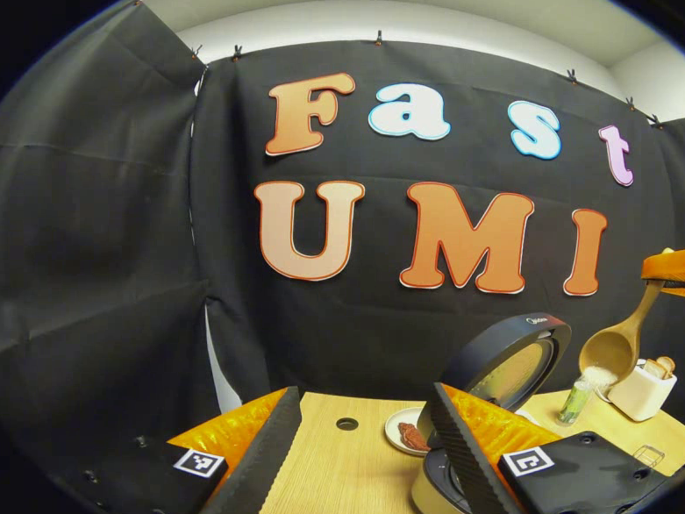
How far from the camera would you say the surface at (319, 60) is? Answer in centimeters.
72.7 centimeters
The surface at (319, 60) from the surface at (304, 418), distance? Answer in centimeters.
125.0 centimeters
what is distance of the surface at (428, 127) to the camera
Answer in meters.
0.697 meters
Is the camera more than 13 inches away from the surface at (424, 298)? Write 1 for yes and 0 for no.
1
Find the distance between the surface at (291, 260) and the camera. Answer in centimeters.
81.1 centimeters
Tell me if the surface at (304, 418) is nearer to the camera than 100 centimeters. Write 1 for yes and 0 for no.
1
